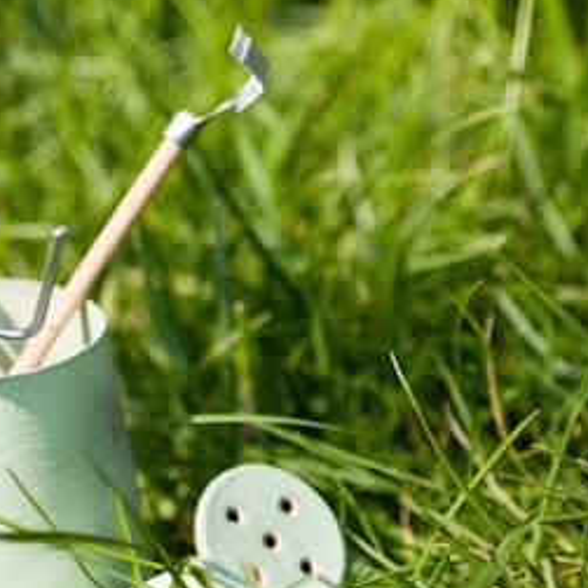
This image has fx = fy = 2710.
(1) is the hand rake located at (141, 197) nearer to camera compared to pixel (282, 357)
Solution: yes
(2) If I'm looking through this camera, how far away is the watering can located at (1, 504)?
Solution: 76.9 cm
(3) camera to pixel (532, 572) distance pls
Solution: 79.4 cm
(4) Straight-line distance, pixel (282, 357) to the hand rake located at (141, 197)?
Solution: 20.5 cm
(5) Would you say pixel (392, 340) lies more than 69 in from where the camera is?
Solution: no
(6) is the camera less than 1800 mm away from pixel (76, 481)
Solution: yes
